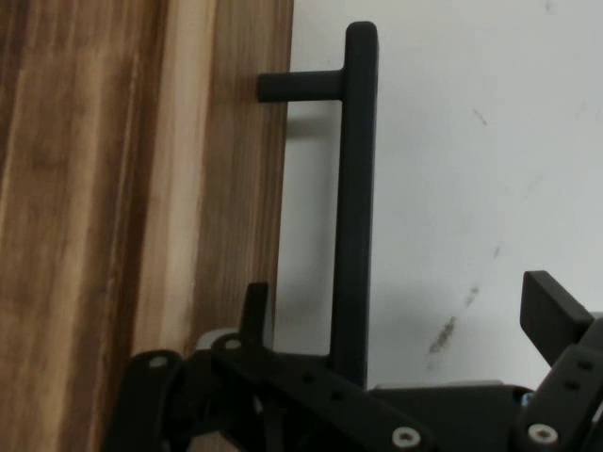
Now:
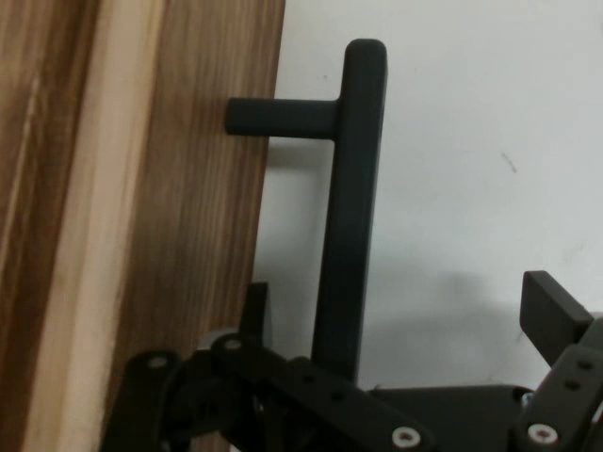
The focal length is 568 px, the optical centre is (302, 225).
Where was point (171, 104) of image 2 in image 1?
[223, 73]
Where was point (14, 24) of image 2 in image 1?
[117, 17]
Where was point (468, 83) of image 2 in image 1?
[444, 58]
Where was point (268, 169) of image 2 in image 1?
[286, 137]
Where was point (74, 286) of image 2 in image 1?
[167, 199]
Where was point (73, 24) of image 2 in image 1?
[156, 17]
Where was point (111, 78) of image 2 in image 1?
[183, 54]
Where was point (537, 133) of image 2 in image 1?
[500, 93]
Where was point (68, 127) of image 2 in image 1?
[156, 89]
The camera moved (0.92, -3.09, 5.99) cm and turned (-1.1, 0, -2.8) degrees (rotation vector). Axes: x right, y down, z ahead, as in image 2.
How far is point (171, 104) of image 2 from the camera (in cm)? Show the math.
Match in image 1: (223, 73)
Lens distortion: small
Corrected for the turn = (223, 73) rotated by (1.1, 0, 2.8) degrees = (230, 58)
Shift in x = 230 - 171 = 59 px
Pixels from centre = 230 - 302 = -72 px
Depth = (focal length * move right - pixels from centre * move ahead) / shift = (568 * 0.92 - (-72) * 5.99) / 59 = (522.56 - (-431.28)) / 59 = 953.84 / 59 = 16.2 cm
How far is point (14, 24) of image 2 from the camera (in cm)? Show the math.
Match in image 1: (117, 17)
Lens distortion: small
Corrected for the turn = (117, 17) rotated by (1.1, 0, 2.8) degrees = (126, -4)
Shift in x = 126 - 14 = 112 px
Pixels from centre = 126 - 302 = -176 px
Depth = (focal length * move right - pixels from centre * move ahead) / shift = (568 * 0.92 - (-176) * 5.99) / 112 = (522.56 - (-1054.24)) / 112 = 1576.8 / 112 = 14.1 cm
